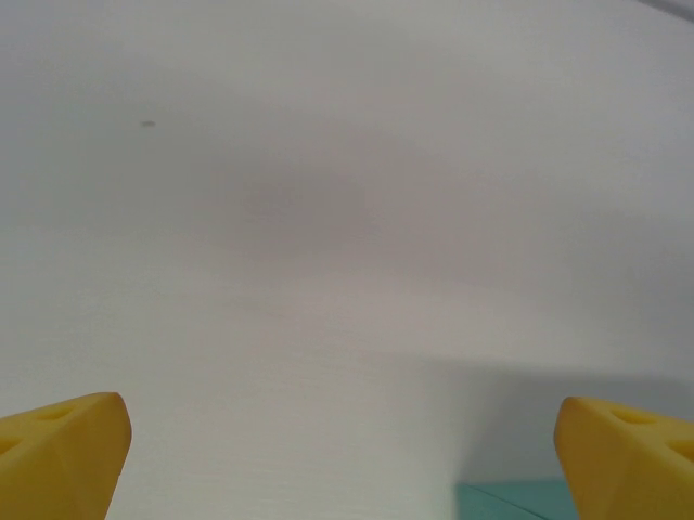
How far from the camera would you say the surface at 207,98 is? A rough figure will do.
27 cm
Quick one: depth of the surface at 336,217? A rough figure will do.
27 cm
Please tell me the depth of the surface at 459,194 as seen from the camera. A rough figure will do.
30 cm
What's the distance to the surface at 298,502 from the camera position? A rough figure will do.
23 cm
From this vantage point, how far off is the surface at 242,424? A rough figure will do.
23 cm
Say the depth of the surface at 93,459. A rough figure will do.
8 cm
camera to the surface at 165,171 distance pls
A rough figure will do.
25 cm
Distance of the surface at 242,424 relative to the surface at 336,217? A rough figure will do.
13 cm
